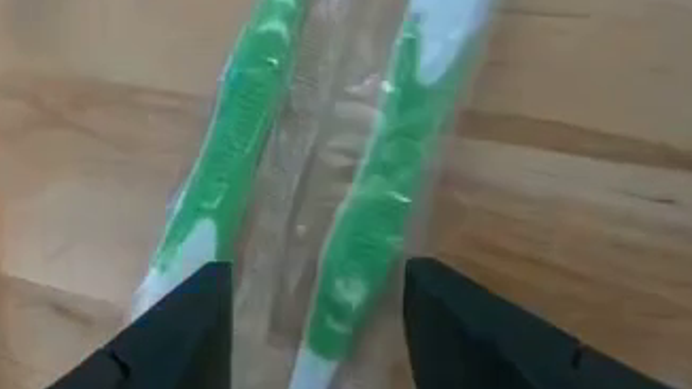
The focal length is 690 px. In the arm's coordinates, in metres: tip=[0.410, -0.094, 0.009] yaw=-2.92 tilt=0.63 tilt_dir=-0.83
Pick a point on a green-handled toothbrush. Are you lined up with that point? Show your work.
Green-handled toothbrush: at (200, 228)
Where the gripper would land, going straight down: (343, 281)
Gap right in the image ≈ -0.026 m
Gap up in the image ≈ 0.010 m
Image right, in the arm's axes = (cos(yaw), sin(yaw)) = (cos(-2.92), sin(-2.92)) = (-0.976, -0.220)
Image up, in the arm's axes = (-sin(yaw), cos(yaw)) = (0.220, -0.976)
Move = gap right × image right + gap up × image up = -0.026 × (-0.976, -0.220) + 0.010 × (0.220, -0.976) = (0.028, -0.004) m
New position = tip + move = (0.410, -0.094) + (0.028, -0.004) = (0.438, -0.098) m
Length of the move = √(0.028² + (-0.004)²) = 0.028 m
Lined up (within 0.02 m)? 0.028 ≥ 0.02, so no
